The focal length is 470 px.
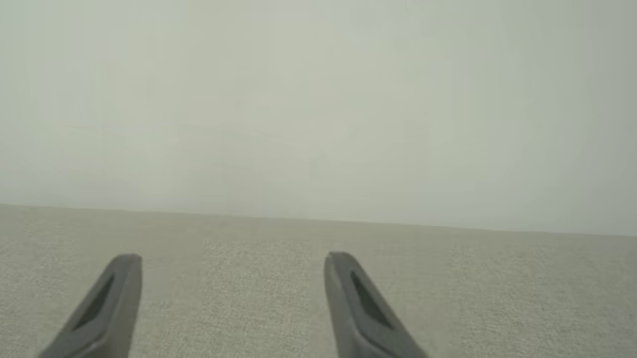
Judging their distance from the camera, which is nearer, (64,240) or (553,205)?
(64,240)

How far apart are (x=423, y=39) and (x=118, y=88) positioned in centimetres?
37.1

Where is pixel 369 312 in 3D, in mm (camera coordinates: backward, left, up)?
(-91, -10, -26)

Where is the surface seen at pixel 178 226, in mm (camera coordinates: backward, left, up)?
(-439, 137, -46)

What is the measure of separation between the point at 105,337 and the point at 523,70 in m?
0.54

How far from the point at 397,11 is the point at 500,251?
0.886ft

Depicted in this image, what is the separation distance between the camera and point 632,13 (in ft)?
1.65

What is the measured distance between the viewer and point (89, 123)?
0.60m

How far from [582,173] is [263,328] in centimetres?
43.5

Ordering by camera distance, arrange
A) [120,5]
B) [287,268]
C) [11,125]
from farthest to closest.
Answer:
[11,125] → [120,5] → [287,268]

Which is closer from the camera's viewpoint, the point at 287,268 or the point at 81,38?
the point at 287,268

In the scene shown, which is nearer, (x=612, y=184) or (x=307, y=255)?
(x=307, y=255)

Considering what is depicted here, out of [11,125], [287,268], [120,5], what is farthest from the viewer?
[11,125]

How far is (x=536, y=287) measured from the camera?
356mm

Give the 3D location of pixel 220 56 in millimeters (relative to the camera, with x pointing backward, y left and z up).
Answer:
(-552, 118, 146)

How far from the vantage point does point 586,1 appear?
50.2 centimetres

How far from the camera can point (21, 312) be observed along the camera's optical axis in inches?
11.76

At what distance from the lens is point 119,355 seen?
80mm

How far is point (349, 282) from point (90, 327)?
51mm

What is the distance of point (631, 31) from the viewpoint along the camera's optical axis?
51.0 centimetres

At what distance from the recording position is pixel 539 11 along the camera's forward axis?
20.08 inches

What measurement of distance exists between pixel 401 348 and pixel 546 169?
0.54 m

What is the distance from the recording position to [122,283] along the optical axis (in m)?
0.09
